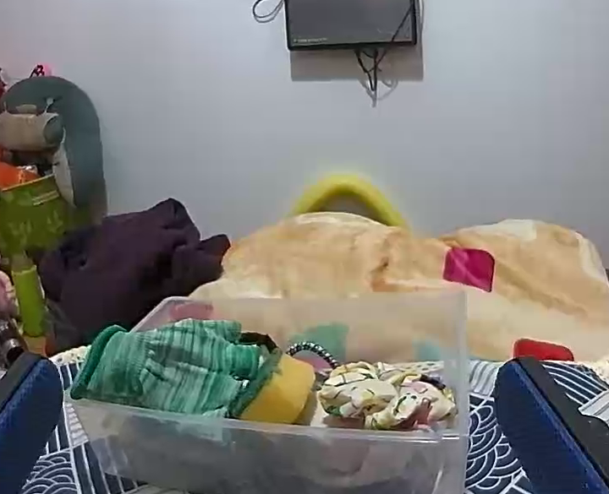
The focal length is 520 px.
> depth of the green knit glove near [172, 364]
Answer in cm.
31.0
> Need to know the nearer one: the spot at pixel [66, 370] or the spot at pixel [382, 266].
spot at pixel [66, 370]
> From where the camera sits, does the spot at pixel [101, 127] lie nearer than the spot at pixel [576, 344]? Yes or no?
No.
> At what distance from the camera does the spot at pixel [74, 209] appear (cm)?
173.7
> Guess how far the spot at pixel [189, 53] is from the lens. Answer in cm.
166.1
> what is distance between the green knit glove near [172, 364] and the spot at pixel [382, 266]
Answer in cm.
58.5
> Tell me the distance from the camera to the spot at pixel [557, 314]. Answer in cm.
72.3
